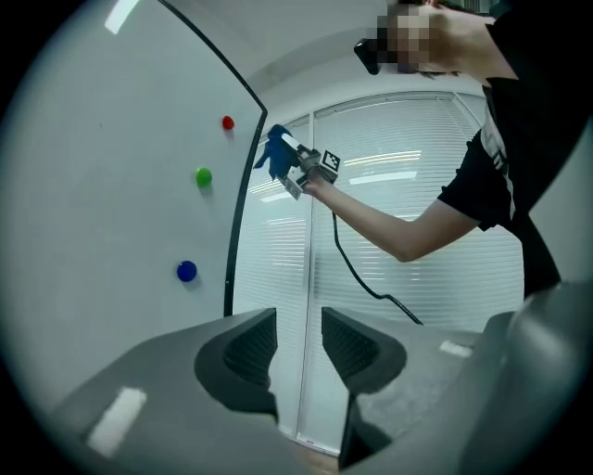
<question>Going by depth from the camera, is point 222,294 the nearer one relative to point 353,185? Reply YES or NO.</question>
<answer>YES</answer>
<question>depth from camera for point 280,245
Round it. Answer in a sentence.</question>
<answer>Along the camera's viewing axis, point 280,245 is 31 in out.</answer>
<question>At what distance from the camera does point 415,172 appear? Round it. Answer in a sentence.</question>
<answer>Point 415,172 has a depth from the camera of 20 in.</answer>
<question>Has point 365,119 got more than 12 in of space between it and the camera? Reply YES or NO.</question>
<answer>YES</answer>
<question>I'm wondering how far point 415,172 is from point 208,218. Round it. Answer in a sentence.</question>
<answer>The distance separating point 208,218 and point 415,172 is roughly 32 in.</answer>
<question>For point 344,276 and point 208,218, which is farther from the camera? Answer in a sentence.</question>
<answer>Of point 344,276 and point 208,218, the one with the larger depth is point 344,276.</answer>
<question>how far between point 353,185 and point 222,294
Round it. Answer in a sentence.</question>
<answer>The Euclidean distance from point 353,185 to point 222,294 measures 27 in.</answer>
